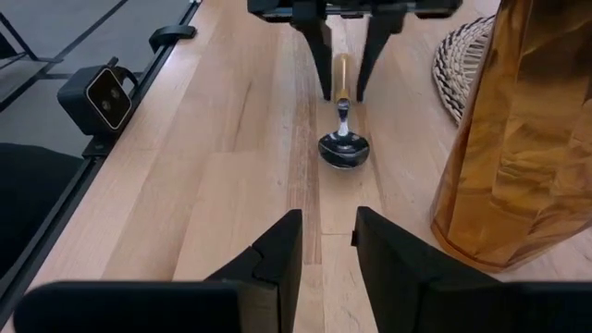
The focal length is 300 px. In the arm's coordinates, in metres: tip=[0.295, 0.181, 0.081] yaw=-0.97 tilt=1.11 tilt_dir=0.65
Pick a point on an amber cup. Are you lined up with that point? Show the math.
Amber cup: at (512, 204)
Spot straight below the gripper: (330, 301)
Gap right in the image: about 0.089 m
Gap up in the image: about 0.022 m
Image right, in the arm's axes = (cos(yaw), sin(yaw)) = (cos(-0.97), sin(-0.97)) = (0.565, -0.825)
Image up, in the arm's axes = (-sin(yaw), cos(yaw)) = (0.825, 0.565)
Move = gap right * image right + gap up * image up = 0.089 * (0.565, -0.825) + 0.022 * (0.825, 0.565) = (0.068, -0.061) m
Goal = tip + move = (0.295, 0.181) + (0.068, -0.061) = (0.363, 0.120) m
Length of the move = sqrt(0.068^2 + (-0.061)^2) = 0.091 m
Lined up (within 0.02 m)? 0.091 >= 0.02, so no
